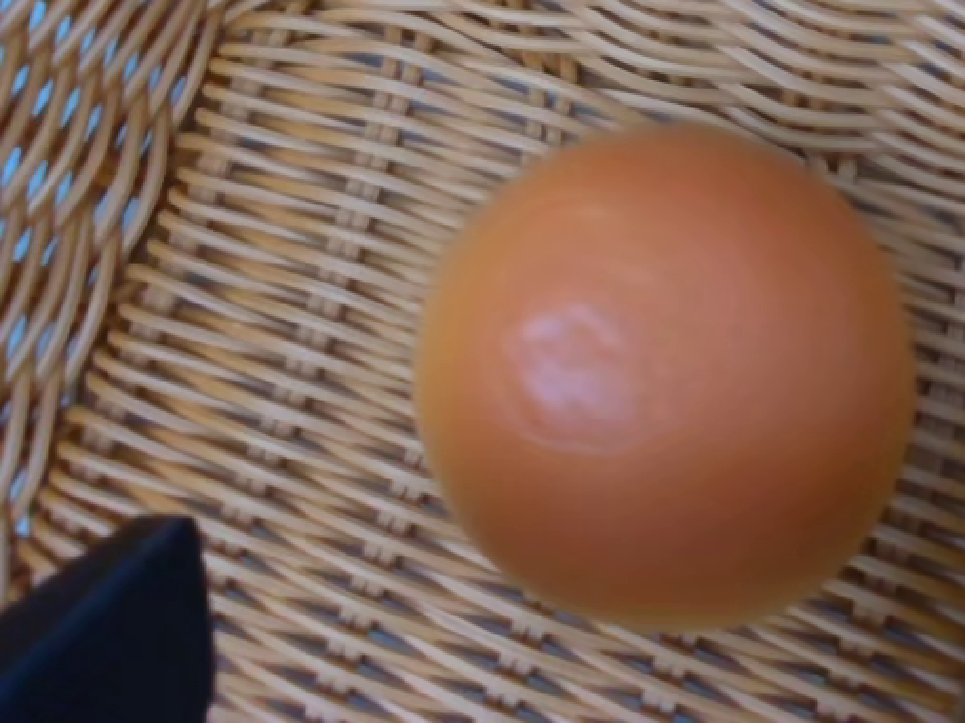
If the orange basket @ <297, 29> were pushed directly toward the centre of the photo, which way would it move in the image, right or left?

Right

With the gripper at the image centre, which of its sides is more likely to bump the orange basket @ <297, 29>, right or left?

Left

